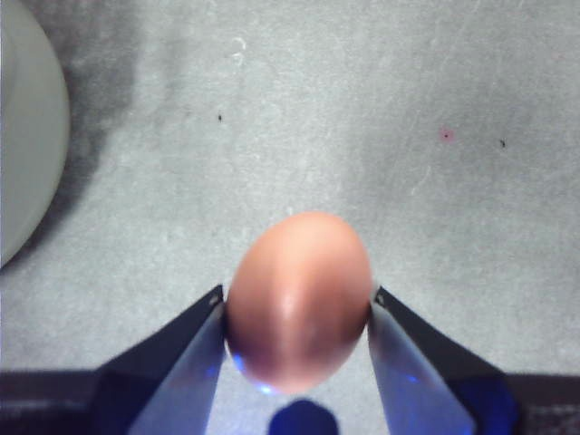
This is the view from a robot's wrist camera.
Would you say the surface at 505,104 sits under 4.7 inches away from the camera? Yes or no?
Answer:
no
What's the distance from my viewpoint to the surface at 198,241?
Answer:
11.2 inches, roughly.
Does the surface at 74,151 appear deeper in the image than the surface at 292,362? Yes or no?
Answer:
yes
How far does the camera sit from the surface at 58,254?
Answer:
About 11.5 inches.
How far is the surface at 565,48 from me, looking through this camera?
Answer:
It's roughly 11.1 inches from the lens.
